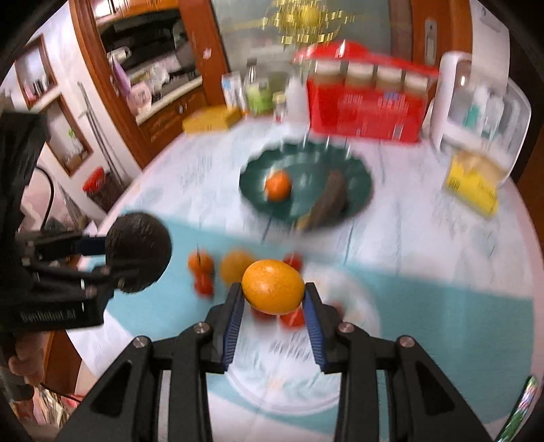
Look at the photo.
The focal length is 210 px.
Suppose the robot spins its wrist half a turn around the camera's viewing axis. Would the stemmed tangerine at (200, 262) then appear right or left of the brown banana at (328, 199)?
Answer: right
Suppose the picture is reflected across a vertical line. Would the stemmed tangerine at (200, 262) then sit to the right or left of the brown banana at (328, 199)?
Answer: right
